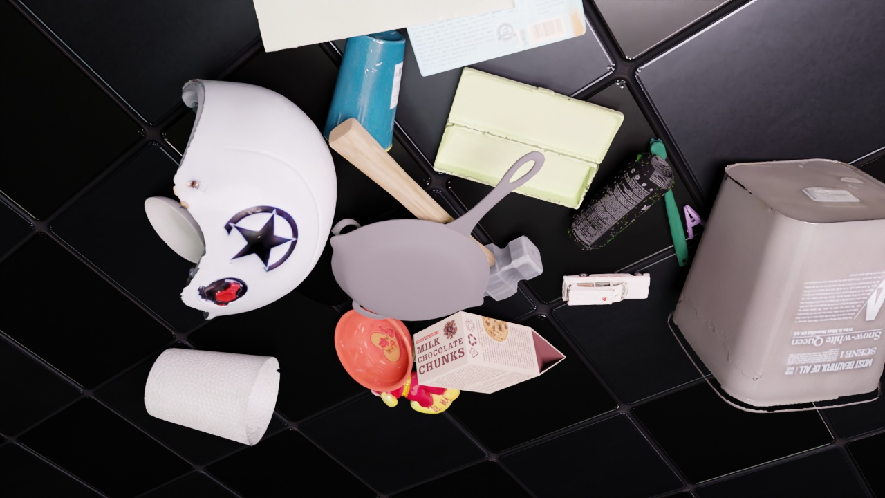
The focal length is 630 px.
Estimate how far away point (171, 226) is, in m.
0.81
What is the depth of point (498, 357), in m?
0.85
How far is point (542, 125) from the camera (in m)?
0.71
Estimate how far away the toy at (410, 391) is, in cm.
97.1
